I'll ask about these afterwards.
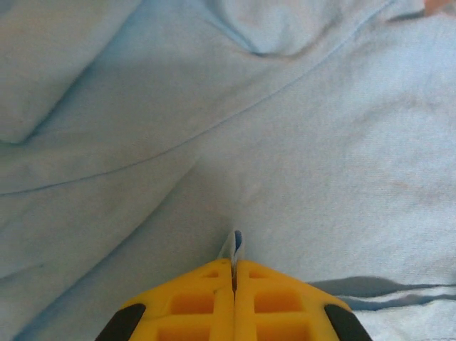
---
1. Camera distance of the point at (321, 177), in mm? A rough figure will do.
about 105 mm
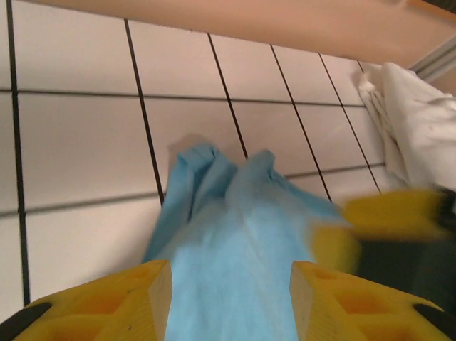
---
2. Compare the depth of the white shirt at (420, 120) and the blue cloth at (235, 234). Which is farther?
the white shirt
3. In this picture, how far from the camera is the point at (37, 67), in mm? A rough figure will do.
about 237 mm
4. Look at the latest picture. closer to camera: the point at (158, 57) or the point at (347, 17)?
the point at (158, 57)
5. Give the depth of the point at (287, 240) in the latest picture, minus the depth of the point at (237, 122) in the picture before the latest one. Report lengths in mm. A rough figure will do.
144 mm
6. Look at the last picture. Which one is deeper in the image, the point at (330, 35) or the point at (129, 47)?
the point at (330, 35)
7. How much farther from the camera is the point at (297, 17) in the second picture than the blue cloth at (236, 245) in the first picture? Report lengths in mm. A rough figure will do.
282 mm
